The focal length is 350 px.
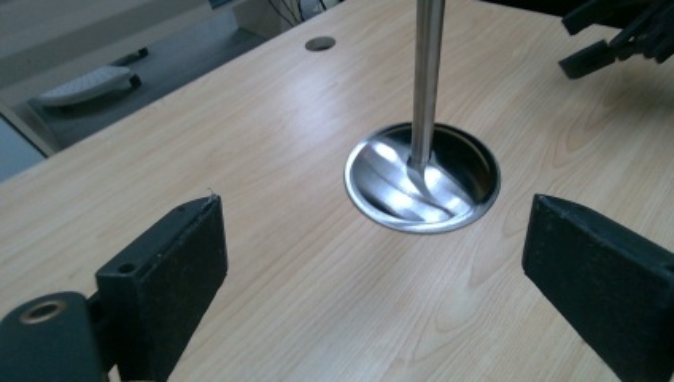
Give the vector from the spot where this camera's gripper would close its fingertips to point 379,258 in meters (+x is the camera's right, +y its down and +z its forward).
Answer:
(0.025, 0.048, 0.170)

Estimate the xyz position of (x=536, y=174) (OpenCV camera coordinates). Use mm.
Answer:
(186, -16, 320)

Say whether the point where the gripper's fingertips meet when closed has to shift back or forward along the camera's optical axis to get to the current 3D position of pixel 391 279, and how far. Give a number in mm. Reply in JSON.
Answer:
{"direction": "forward", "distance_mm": 157}

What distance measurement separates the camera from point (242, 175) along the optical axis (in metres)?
0.367

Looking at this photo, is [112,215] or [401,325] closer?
[401,325]

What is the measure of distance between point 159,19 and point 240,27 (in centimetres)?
81.9

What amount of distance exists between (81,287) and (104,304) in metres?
0.308

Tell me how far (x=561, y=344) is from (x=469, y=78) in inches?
12.55

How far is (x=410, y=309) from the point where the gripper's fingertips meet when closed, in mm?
166

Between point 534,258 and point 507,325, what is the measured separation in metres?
0.176

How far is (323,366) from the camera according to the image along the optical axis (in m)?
0.235

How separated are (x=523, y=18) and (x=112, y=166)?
1.978 ft

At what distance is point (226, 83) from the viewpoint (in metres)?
0.496

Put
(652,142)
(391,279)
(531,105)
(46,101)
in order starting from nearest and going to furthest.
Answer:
(391,279), (652,142), (531,105), (46,101)

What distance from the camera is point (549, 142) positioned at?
1.128ft

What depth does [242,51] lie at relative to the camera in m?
1.826

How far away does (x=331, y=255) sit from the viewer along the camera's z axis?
0.291 meters

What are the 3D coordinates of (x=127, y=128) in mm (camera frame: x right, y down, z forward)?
(-276, -83, 452)

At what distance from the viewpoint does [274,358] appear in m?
0.242

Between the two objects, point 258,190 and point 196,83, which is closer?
point 258,190

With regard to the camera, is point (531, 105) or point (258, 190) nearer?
point (258, 190)

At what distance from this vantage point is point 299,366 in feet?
0.776

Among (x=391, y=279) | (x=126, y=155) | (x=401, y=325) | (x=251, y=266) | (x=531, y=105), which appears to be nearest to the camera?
(x=401, y=325)

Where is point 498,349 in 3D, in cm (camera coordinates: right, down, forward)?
(10.7, 10.5, 22.8)

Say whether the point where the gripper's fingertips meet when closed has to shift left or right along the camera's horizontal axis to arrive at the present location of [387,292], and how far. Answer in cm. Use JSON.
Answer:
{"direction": "right", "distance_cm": 2.9}

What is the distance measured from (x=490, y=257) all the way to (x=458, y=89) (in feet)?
0.759

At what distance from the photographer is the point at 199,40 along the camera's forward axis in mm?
1978
